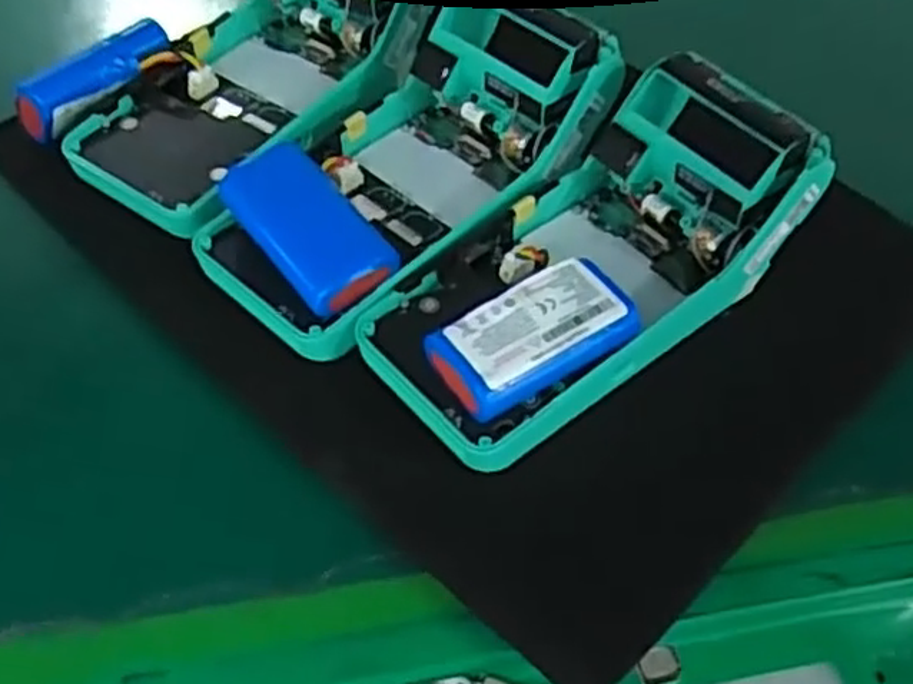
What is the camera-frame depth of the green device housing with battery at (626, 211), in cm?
33.5
